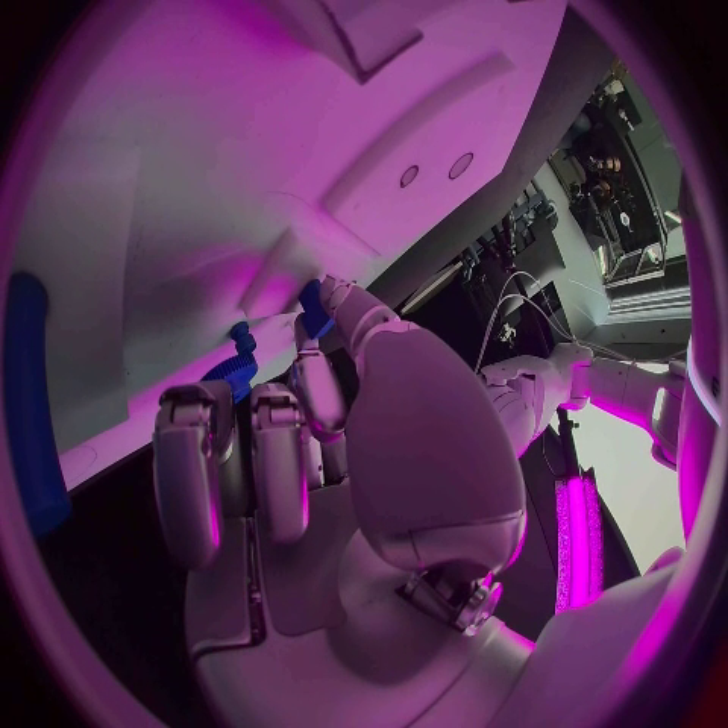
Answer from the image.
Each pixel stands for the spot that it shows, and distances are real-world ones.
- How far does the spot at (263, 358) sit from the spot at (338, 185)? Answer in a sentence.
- The straight-line distance between the spot at (338, 185) and the spot at (263, 358) is 0.168 m.
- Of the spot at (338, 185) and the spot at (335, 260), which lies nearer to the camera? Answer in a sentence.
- In the depth comparison of the spot at (338, 185) and the spot at (335, 260), the closer one is the spot at (338, 185).
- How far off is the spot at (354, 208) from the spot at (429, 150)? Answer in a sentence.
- The estimated distance from the spot at (354, 208) to the spot at (429, 150) is 0.046 m.
